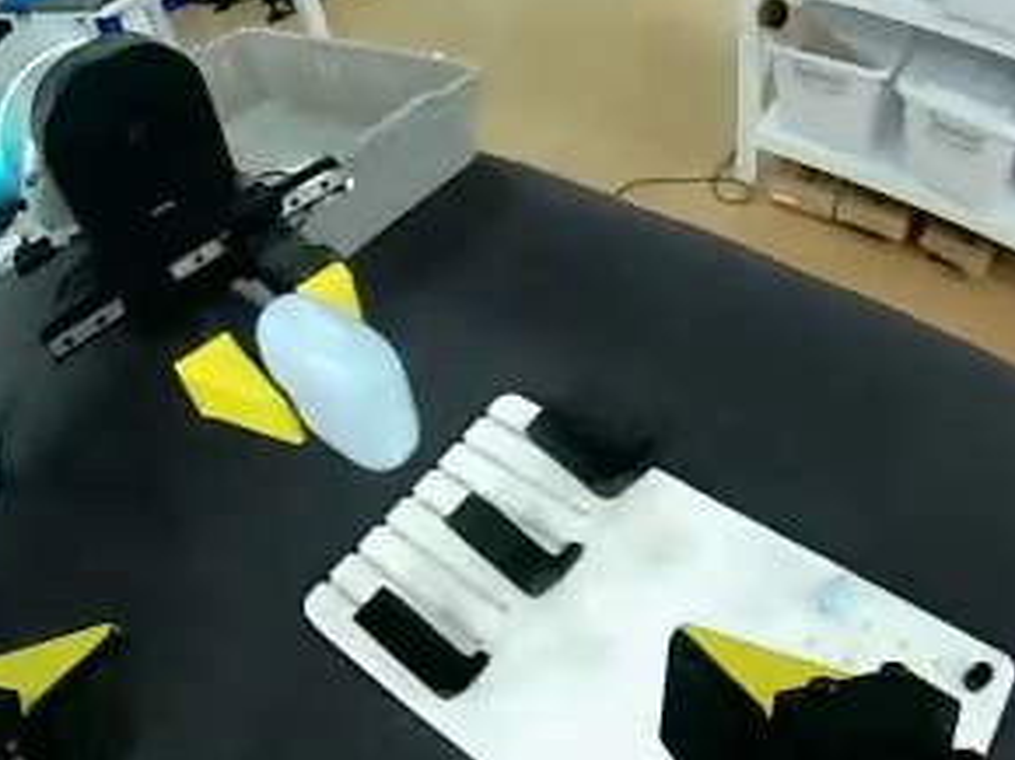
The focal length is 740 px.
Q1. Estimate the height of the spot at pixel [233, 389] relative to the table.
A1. 0.161 m

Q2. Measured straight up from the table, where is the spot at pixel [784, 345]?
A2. 0.000 m

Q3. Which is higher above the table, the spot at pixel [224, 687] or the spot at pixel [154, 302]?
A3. the spot at pixel [154, 302]

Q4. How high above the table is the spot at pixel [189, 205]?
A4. 0.174 m

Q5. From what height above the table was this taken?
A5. 0.310 m

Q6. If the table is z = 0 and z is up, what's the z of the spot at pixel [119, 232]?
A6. 0.179 m

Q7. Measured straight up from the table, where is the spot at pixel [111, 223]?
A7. 0.184 m

